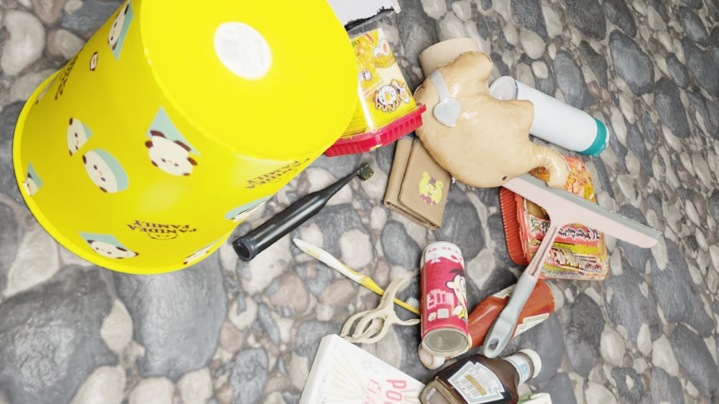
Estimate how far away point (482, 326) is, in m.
0.90
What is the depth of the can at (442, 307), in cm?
88.1
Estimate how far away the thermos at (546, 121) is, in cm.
115.7
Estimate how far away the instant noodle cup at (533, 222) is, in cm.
106.0
